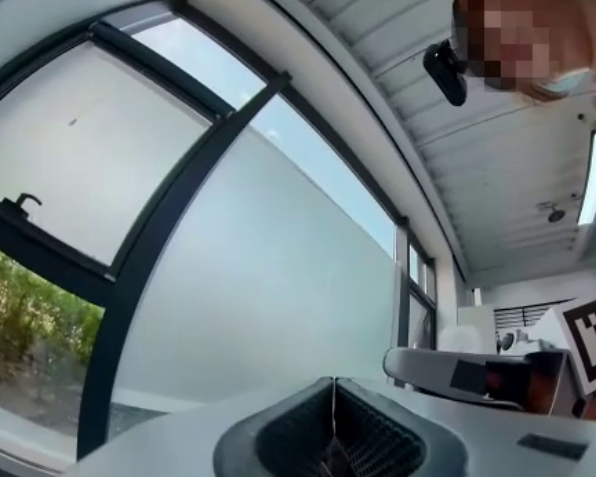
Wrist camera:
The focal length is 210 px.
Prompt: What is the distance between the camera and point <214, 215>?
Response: about 82.3 cm

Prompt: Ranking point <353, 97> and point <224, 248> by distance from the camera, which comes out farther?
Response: point <353, 97>

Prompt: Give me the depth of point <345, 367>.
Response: about 100.8 cm

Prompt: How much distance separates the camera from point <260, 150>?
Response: about 107.4 cm

